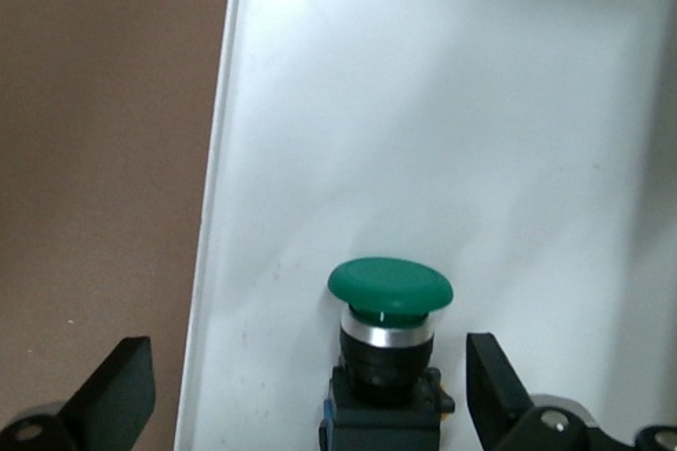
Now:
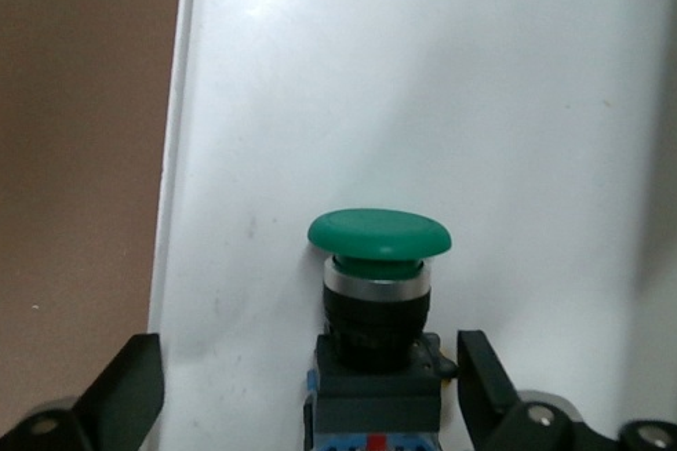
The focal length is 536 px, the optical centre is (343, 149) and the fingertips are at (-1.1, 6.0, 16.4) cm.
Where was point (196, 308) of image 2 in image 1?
[226, 339]
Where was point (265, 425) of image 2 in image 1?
[285, 444]
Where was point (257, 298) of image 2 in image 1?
[279, 333]
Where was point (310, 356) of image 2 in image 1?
[326, 386]
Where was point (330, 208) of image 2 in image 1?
[347, 258]
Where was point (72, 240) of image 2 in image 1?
[105, 262]
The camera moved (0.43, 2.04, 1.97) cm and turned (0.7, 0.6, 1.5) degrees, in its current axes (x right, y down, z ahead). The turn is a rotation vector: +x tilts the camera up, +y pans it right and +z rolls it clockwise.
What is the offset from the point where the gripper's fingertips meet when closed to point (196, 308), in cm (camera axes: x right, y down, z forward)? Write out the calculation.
Match in image 1: (226, 339)
Lens distortion: small
Without the rotation = (226, 339) rotated by (-0.7, -0.6, -1.5) degrees = (225, 350)
Disparity in y = 350 - 308 = 42 px
Pixels from centre = 350 - 149 = 201 px
Depth = (focal length * move down - pixels from centre * move ahead) / disparity = (536 * 2.04 - 201 * 1.97) / 42 = (1093.44 - 395.97) / 42 = 697.47 / 42 = 16.6 cm
Right of the camera = (x - centre x) * depth / focal length = (196 - 343) * 16.6 / 536 = -4.6 cm
Down from the camera = (y - centre y) * depth / focal length = (308 - 149) * 16.6 / 536 = 4.9 cm
From the fingertips = (right, down, depth) - fingertips = (-4.6, 4.9, 16.6) - (-1.1, 6.0, 16.4) = (-3.5, -1.1, 0.2) cm
Would the fingertips close on that exact spot? maybe
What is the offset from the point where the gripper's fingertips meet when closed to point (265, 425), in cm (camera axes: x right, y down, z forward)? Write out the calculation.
Match in image 1: (285, 444)
Lens distortion: small
Without the rotation = (285, 444) rotated by (-0.7, -0.6, -1.5) degrees = (287, 454)
Disparity in y = 454 - 425 = 29 px
Pixels from centre = 454 - 149 = 305 px
Depth = (focal length * move down - pixels from centre * move ahead) / disparity = (536 * 2.04 - 305 * 1.97) / 29 = (1093.44 - 600.85) / 29 = 492.59 / 29 = 17.0 cm
Right of the camera = (x - centre x) * depth / focal length = (265 - 343) * 17.0 / 536 = -2.5 cm
Down from the camera = (y - centre y) * depth / focal length = (425 - 149) * 17.0 / 536 = 8.8 cm
From the fingertips = (right, down, depth) - fingertips = (-2.5, 8.8, 17.0) - (-1.1, 6.0, 16.4) = (-1.4, 2.8, 0.6) cm
Would the fingertips close on that exact spot? no
